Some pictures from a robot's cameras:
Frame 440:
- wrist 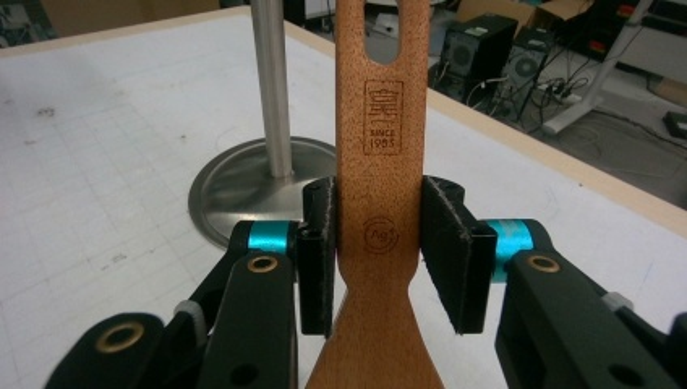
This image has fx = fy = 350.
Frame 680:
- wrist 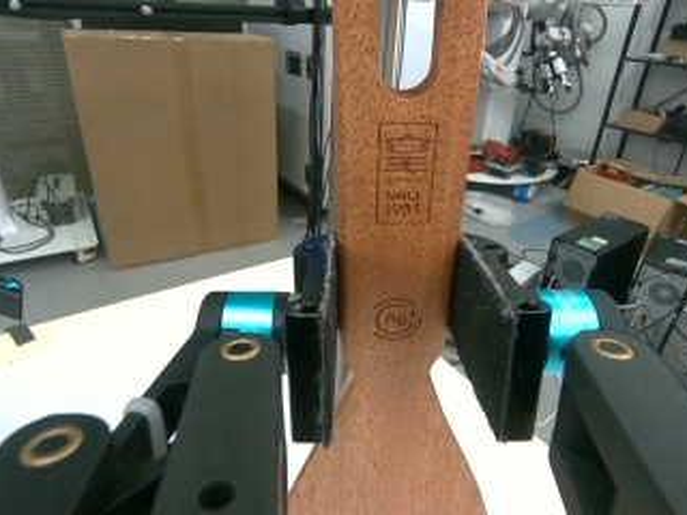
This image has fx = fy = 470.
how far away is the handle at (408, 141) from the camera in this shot 0.080m.
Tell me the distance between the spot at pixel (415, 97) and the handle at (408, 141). 0.007m.
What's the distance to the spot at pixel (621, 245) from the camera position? 1.509m.
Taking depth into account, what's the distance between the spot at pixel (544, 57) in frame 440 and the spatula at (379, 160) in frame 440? 1.633m.
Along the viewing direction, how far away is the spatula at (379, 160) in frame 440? 0.085m.
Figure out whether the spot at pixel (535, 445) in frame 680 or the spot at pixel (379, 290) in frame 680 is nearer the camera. The spot at pixel (379, 290) in frame 680.
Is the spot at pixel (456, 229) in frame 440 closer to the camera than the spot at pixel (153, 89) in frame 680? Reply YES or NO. YES.
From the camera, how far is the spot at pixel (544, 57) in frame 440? 1.402m.
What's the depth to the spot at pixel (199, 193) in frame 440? 0.284m.
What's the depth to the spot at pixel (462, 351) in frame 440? 0.203m.
